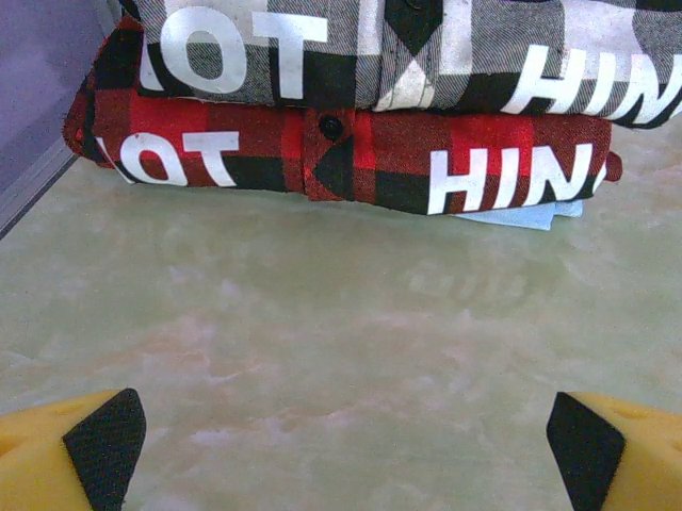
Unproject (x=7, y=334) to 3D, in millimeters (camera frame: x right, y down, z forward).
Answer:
(-151, 36, 188)

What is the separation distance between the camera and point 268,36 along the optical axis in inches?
6.72

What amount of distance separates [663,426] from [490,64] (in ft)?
0.493

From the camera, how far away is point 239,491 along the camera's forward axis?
0.485 ft

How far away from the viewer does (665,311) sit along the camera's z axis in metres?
0.203

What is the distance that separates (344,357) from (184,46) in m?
0.148

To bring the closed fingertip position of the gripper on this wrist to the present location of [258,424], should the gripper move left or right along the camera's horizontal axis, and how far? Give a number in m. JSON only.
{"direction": "left", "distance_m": 0.034}

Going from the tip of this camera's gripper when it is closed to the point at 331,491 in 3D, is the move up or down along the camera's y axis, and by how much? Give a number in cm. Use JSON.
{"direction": "down", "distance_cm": 5.5}

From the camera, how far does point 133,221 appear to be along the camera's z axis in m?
0.239

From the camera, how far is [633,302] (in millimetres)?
206

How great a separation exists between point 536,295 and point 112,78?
24.0 cm

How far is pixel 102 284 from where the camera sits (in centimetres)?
20.8

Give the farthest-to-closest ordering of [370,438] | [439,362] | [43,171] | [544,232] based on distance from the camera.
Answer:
[43,171] > [544,232] > [439,362] > [370,438]

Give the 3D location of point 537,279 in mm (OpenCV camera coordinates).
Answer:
(102, 13, 216)

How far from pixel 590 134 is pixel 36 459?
0.221m

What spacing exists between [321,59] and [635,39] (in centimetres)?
13.7

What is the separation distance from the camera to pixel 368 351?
0.611 ft

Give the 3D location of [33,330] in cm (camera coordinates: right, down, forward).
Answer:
(-14.1, 3.5, 19.0)

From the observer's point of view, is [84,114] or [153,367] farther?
[84,114]

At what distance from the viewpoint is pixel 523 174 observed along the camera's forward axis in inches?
7.70

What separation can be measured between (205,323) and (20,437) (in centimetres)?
12.6

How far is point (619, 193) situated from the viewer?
0.865 feet

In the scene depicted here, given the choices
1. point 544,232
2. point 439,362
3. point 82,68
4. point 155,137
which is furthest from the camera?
point 82,68

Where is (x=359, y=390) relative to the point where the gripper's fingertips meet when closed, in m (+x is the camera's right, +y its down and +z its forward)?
(0.007, 0.026, 0.079)

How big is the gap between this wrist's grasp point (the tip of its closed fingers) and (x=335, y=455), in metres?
0.077

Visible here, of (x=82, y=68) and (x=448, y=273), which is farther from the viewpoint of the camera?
(x=82, y=68)
